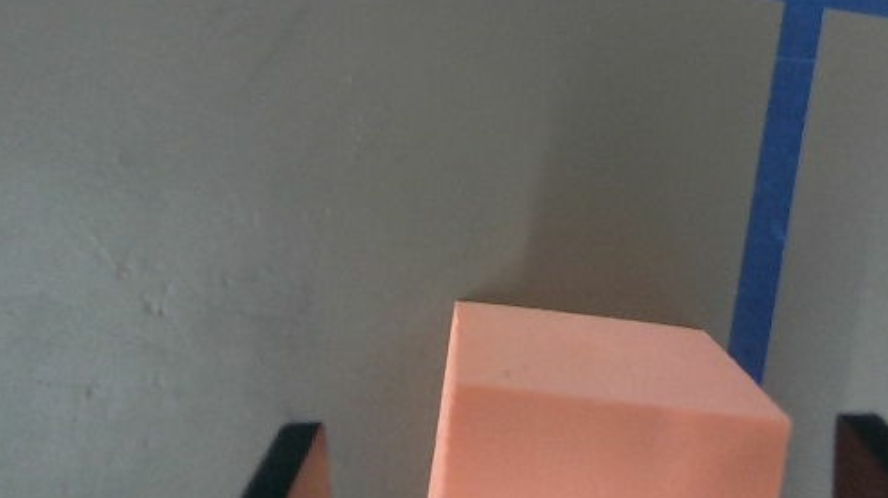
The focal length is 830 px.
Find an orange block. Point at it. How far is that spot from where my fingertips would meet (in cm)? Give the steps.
Where the fingertips would meet: at (575, 438), depth ≈ 16.0 cm
Orange block: at (607, 441), depth ≈ 14.7 cm
Ahead = object depth − fingertip depth = 14.7 − 16.0 = -1.3 cm
Right of the fingertips ≈ 0.5 cm
Down from the fingertips ≈ -0.4 cm
Total distance = √(ahead² + right² + down²) = √((-1.3)² + 0.5² + (-0.4)²) = 1.4 cm
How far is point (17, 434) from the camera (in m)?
0.20
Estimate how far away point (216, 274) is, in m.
0.20
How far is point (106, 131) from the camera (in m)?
0.20
